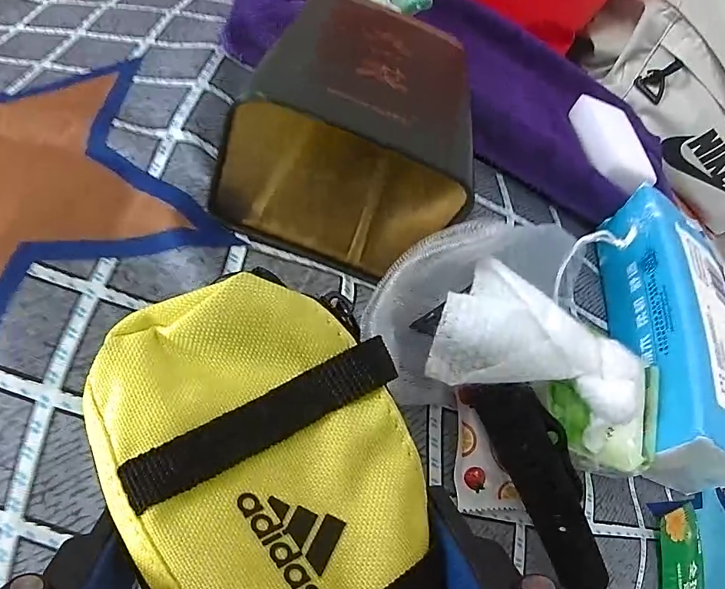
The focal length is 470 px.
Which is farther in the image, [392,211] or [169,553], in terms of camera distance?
[392,211]

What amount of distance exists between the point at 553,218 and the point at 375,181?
0.174 metres

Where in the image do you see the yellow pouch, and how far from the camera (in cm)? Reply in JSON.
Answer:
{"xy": [266, 522], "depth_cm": 8.5}

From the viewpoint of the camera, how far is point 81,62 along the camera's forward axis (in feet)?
0.618

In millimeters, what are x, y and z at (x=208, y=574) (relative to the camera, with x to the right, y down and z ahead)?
(-29, 54, 76)

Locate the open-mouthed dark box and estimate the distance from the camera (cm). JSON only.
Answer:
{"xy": [343, 161], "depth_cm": 14.2}

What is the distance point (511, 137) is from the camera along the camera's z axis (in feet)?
0.818

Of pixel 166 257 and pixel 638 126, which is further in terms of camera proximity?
pixel 638 126

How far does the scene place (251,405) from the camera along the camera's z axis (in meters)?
0.095

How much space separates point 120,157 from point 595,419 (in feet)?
0.717

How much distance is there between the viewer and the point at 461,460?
0.161 meters

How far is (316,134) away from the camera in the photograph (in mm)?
134

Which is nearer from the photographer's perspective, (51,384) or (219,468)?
(219,468)

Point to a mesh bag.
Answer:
[451,269]

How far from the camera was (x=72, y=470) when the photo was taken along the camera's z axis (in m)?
0.106

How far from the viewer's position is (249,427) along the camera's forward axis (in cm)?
9.3

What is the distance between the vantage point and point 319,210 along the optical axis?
161 mm

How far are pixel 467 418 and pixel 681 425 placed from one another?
0.107 meters

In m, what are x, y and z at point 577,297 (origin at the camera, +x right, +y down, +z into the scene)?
(0.122, -0.002, 0.248)

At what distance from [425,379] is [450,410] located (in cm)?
1.5
